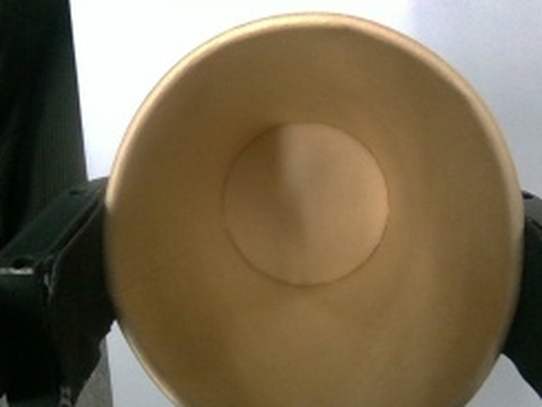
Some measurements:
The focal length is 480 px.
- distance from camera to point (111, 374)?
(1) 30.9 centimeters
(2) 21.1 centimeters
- 2
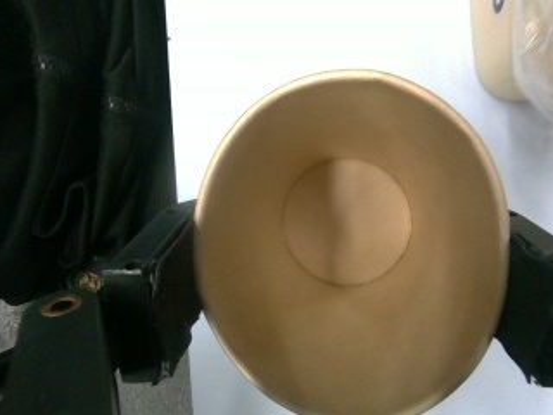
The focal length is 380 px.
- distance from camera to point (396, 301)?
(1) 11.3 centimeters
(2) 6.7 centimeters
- 1
